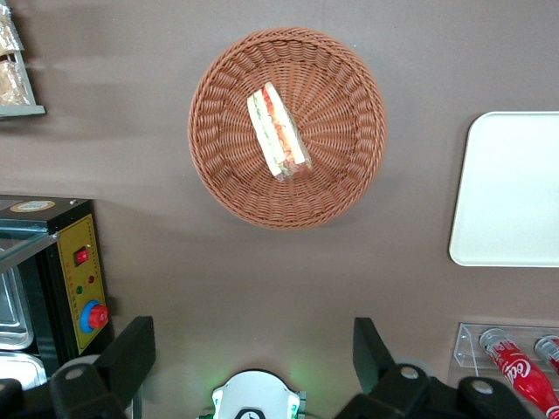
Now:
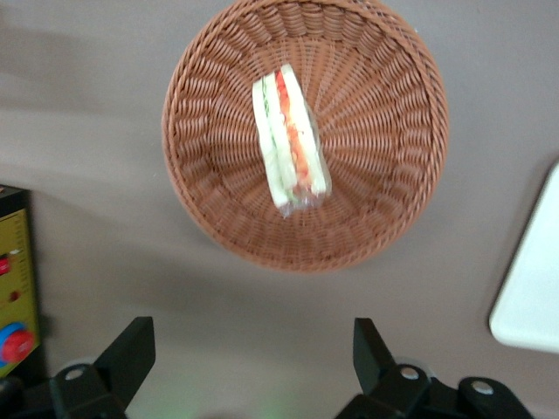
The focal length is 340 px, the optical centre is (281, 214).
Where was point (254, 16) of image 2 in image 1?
[242, 54]
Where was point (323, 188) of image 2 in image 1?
[303, 160]
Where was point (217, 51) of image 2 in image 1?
[220, 80]
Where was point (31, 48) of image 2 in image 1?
[88, 96]
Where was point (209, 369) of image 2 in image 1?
[241, 323]
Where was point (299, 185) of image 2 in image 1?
[286, 160]
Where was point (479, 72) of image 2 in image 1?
[403, 68]
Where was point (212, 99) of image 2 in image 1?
[220, 114]
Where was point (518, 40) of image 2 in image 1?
[425, 43]
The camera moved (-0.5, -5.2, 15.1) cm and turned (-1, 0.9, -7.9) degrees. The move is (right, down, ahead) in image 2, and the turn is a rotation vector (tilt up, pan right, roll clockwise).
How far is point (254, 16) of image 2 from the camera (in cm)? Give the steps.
Same point in image 1: (242, 54)
Lens distortion: small
With the camera's turn undone = (242, 54) rotated by (1, -0.9, 7.9) degrees = (259, 42)
Shift in y = 42 - 16 = 26 px
Pixels from centre = 42 - 214 = -172 px
Depth = (focal length * move down - pixels from centre * move ahead) / shift = (340 * (-5.2) - (-172) * 15.1) / 26 = (-1768 - (-2597.2)) / 26 = 829.2 / 26 = 31.9 cm
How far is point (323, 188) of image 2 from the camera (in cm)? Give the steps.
Same point in image 1: (303, 160)
Lens distortion: small
With the camera's turn undone = (303, 160) rotated by (1, -0.9, 7.9) degrees = (305, 157)
Shift in y = 157 - 188 = -31 px
Pixels from centre = 157 - 214 = -57 px
Depth = (focal length * move down - pixels from centre * move ahead) / shift = (340 * (-5.2) - (-57) * 15.1) / (-31) = (-1768 - (-860.7)) / (-31) = -907.3 / (-31) = 29.3 cm
